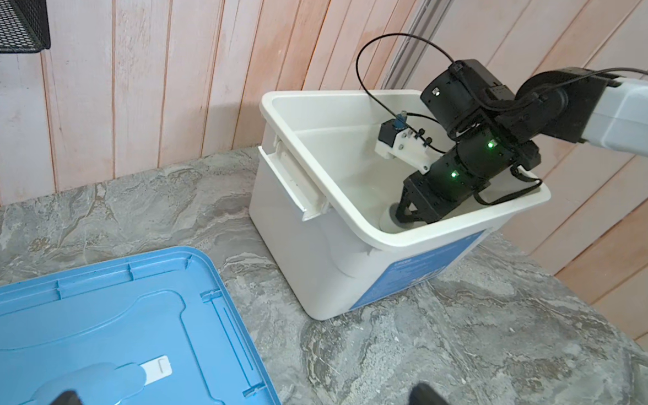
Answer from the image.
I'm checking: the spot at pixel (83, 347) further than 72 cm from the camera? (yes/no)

no

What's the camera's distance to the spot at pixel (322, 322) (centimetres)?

About 46.5 cm from the camera.

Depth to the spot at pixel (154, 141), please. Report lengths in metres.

Close to 0.496 m.

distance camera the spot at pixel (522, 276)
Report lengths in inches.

I'd say 27.6 in.

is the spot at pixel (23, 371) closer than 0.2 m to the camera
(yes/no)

no

